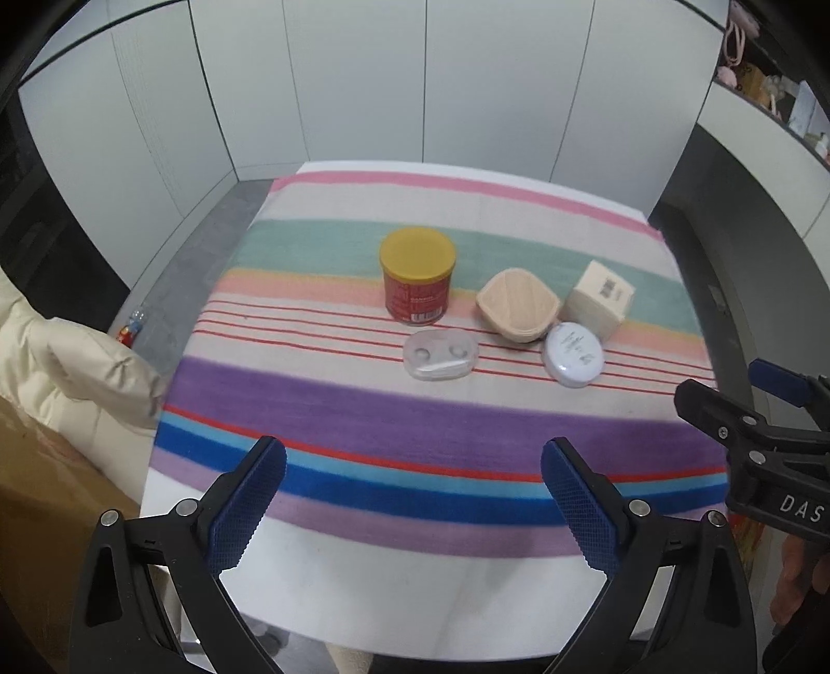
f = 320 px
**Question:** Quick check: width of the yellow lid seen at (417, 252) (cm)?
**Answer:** approx. 5.5 centimetres

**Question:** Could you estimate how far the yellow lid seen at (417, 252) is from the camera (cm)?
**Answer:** approx. 22.5 centimetres

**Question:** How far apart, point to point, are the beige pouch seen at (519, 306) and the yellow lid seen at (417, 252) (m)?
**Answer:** approx. 0.088 metres

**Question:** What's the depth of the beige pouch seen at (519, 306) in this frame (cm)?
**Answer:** approx. 23.8 centimetres

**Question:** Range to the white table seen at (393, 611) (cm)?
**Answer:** approx. 16.0 centimetres

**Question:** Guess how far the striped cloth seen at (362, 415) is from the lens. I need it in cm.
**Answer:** approx. 22.9 centimetres

